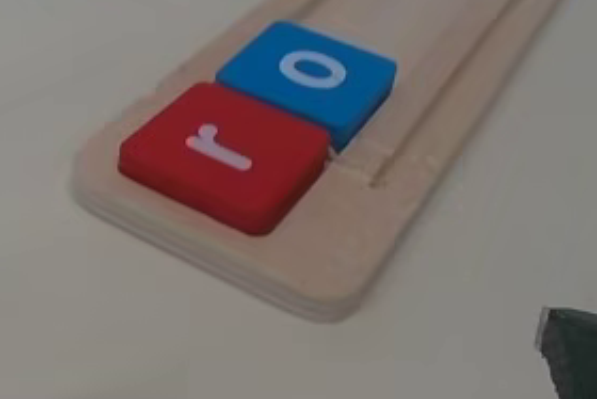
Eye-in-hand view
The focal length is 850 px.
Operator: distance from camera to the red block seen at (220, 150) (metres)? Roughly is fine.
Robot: 0.16 m
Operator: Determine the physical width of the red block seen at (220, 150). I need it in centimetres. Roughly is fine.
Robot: 3 cm
